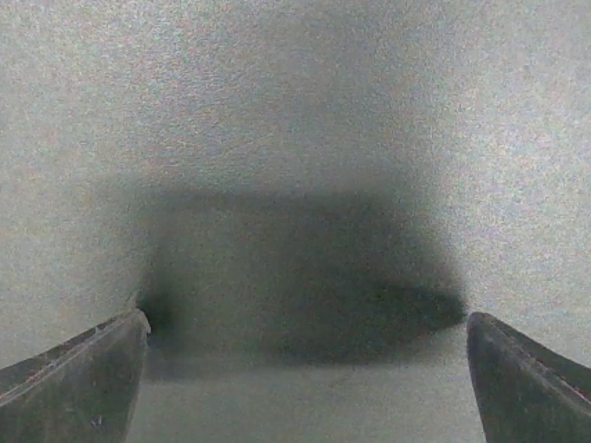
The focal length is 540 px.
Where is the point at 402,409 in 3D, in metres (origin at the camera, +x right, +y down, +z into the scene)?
(0.033, 0.058, 0.164)

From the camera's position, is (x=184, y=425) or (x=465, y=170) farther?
(x=184, y=425)

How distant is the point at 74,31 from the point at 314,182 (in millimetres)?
66

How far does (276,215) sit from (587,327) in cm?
9.7

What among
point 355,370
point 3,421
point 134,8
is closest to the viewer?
point 3,421

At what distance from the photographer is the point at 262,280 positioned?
0.150 meters

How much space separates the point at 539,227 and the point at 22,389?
0.126 metres

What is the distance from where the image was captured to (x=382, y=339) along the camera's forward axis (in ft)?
0.511

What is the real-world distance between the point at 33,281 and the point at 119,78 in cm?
6.1

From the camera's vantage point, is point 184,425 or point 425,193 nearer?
point 425,193

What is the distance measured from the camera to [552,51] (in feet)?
0.423

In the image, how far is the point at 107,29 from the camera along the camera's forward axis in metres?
0.130

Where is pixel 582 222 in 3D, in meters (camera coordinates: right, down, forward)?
(0.078, 0.000, 0.143)

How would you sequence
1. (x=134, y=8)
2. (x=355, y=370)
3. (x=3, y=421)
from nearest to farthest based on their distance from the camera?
1. (x=3, y=421)
2. (x=134, y=8)
3. (x=355, y=370)

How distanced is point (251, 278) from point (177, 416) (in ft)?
0.171

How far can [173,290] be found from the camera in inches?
5.95

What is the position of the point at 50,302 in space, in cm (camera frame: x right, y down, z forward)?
(-6.8, 2.3, 15.3)

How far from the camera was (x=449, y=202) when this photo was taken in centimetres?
14.2

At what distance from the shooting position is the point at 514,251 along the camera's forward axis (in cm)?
14.6

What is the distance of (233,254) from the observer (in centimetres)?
14.7

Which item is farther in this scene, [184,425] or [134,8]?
[184,425]

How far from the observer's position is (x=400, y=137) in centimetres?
13.7

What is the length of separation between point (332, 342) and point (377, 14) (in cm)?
8.8
